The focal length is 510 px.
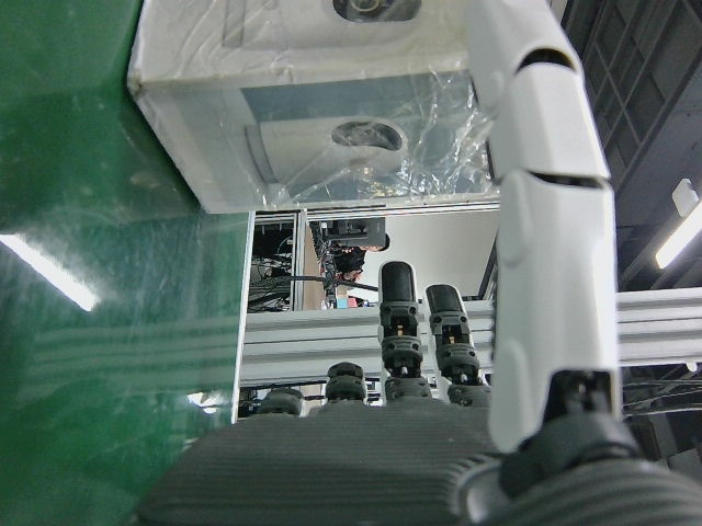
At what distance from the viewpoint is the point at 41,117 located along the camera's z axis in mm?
128

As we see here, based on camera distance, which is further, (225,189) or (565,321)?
(225,189)

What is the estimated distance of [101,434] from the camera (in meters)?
0.15

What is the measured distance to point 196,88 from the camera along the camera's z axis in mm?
183

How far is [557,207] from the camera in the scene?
3.19 inches

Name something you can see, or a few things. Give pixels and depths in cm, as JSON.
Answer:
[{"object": "box", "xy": [318, 99], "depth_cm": 18.7}]

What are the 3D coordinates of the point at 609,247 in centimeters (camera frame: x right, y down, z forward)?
(4.1, -0.3, 8.1)

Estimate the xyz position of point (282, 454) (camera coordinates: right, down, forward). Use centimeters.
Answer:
(-1.3, 3.4, 9.1)

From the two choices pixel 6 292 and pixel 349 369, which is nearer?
pixel 6 292

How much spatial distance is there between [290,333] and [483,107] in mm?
371

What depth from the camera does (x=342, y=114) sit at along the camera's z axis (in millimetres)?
193

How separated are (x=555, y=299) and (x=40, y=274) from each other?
0.12 meters

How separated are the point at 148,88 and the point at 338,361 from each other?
0.31 meters

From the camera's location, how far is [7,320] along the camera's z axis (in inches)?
4.42

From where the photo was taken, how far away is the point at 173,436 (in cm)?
20.5

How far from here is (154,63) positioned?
0.18 meters

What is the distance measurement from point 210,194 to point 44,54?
10.9 cm

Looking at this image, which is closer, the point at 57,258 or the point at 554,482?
the point at 554,482
